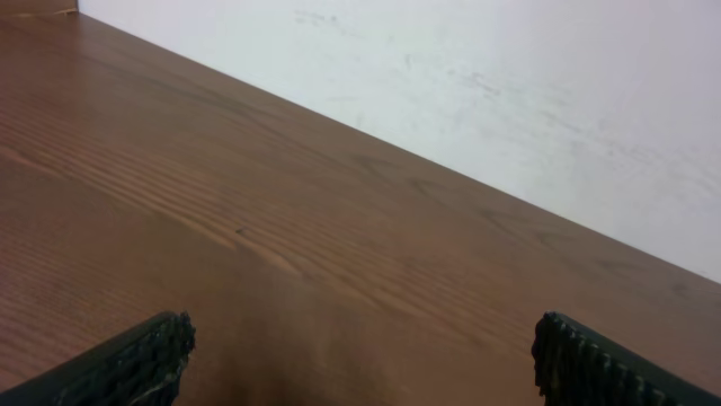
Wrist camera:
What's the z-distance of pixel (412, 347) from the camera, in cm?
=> 29.5 centimetres
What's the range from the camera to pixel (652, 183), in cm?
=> 55.6 centimetres
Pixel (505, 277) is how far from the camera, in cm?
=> 41.7 centimetres
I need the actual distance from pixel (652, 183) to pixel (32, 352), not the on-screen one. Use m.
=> 0.730 metres
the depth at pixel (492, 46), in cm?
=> 50.1 centimetres
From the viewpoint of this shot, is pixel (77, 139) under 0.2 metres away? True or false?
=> false
